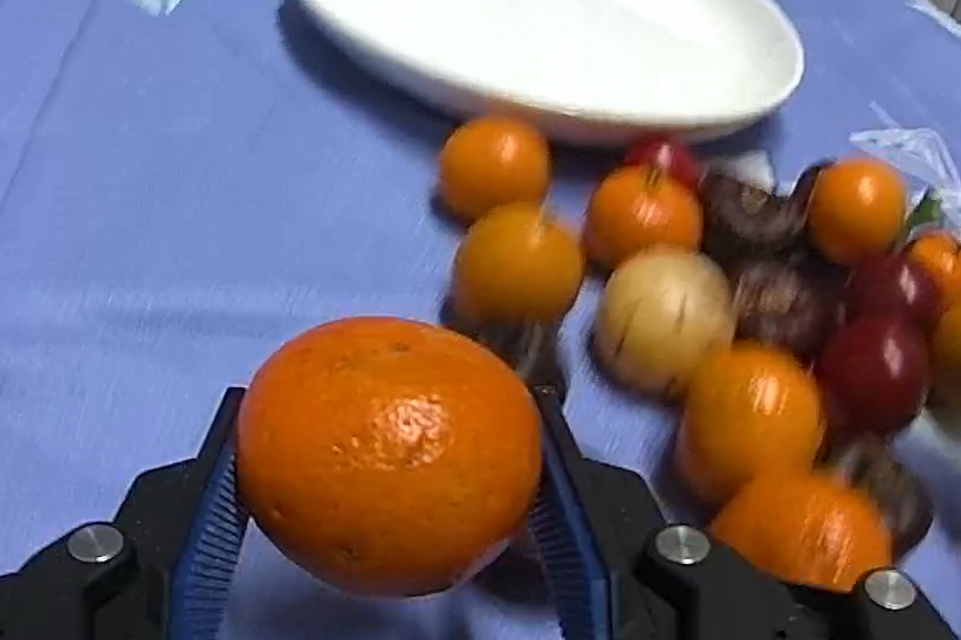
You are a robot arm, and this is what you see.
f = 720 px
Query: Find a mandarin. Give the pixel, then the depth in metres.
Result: (391, 454), 0.089 m
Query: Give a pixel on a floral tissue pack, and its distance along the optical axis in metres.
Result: No floral tissue pack visible
